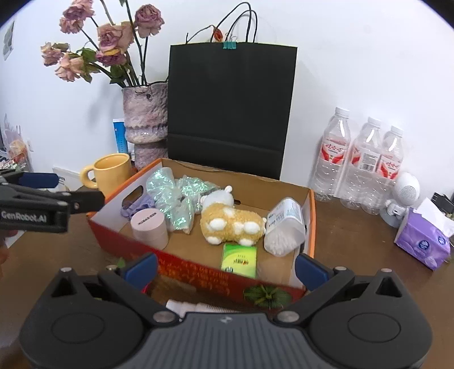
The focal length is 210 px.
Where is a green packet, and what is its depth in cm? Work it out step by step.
Location: (238, 259)
Opposite edges: (222, 258), (256, 262)
Apparent span = sqrt((256 - 222)**2 + (262 - 258)**2) = 34 px
Physical span ~ 4.8 cm
Depth = focal length * physical span / apparent span = 210 * 4.8 / 34 = 29.6 cm
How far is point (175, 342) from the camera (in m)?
0.044
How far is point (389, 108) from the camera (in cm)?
33.8
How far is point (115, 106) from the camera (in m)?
0.586
